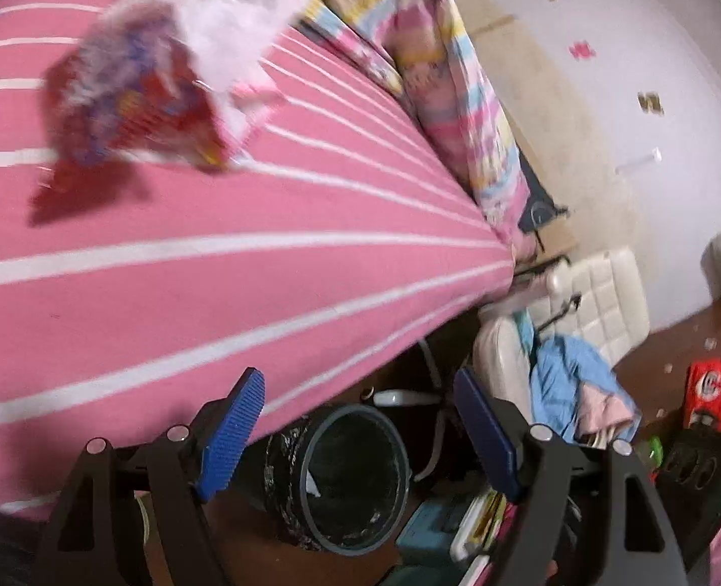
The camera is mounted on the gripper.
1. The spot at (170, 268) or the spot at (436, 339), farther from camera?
Of the spot at (170, 268) and the spot at (436, 339), the one sitting further away is the spot at (436, 339).
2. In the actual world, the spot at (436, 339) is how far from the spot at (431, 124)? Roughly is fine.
The estimated distance from the spot at (431, 124) to the spot at (436, 339) is 889 millimeters.
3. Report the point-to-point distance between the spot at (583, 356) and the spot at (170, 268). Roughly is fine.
In the real scene, the spot at (583, 356) and the spot at (170, 268) are separated by 1163 millimeters, point to point.
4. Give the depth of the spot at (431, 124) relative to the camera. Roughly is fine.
The range from the camera to the spot at (431, 124) is 784 millimeters.
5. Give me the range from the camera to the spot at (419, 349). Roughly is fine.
As far as I can tell, the spot at (419, 349) is 1304 millimeters from the camera.
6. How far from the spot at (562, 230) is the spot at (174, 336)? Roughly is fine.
Straight-line distance, the spot at (174, 336) to the spot at (562, 230): 1756 millimeters.
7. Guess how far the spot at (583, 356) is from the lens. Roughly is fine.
Measured from the camera, the spot at (583, 356) is 863 millimeters away.
